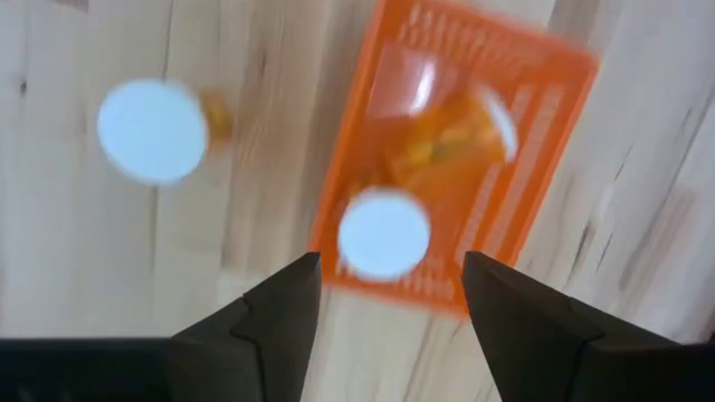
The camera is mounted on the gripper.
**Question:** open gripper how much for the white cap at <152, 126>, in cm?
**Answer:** About 4.6 cm.

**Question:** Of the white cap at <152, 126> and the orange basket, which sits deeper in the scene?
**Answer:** The orange basket.

